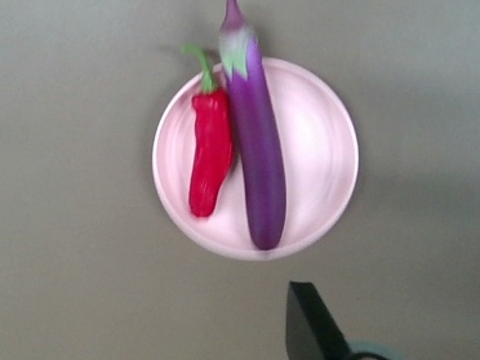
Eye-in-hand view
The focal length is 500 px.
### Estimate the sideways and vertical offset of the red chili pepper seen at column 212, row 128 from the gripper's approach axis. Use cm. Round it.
5 cm to the right and 3 cm up.

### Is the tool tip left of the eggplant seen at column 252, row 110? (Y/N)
Y.

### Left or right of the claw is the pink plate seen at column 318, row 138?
Right.

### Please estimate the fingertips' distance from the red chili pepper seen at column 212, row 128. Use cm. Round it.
32 cm.

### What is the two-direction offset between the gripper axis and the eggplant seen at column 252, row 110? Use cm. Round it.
8 cm to the right and 5 cm up.

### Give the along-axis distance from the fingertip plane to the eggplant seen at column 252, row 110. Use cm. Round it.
29 cm.

